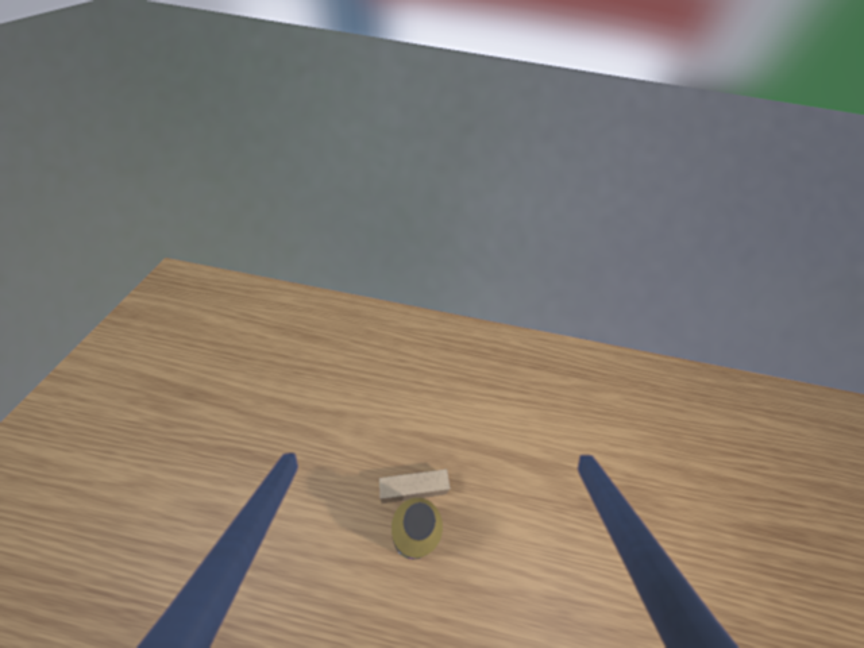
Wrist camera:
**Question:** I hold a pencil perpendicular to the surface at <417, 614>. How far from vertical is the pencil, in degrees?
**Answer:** 0 deg

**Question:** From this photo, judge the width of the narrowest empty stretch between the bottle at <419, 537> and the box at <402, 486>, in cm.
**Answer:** 1.4 cm

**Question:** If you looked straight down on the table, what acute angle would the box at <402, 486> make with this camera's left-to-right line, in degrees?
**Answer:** 8 deg

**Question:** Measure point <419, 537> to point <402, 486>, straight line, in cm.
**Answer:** 12.9 cm

